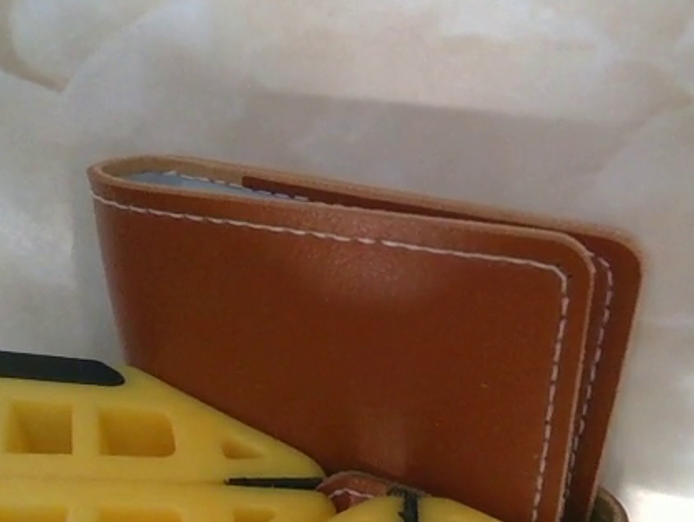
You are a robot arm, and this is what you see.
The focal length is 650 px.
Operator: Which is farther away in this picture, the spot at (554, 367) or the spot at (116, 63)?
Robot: spot at (116, 63)
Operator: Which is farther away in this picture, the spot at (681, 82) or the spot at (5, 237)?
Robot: spot at (5, 237)
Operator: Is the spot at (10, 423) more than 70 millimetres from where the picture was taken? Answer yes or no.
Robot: yes
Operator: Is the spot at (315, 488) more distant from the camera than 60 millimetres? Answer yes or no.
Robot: yes
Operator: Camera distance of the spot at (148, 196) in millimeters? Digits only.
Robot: 92
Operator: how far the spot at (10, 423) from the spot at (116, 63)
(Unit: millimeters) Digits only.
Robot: 55
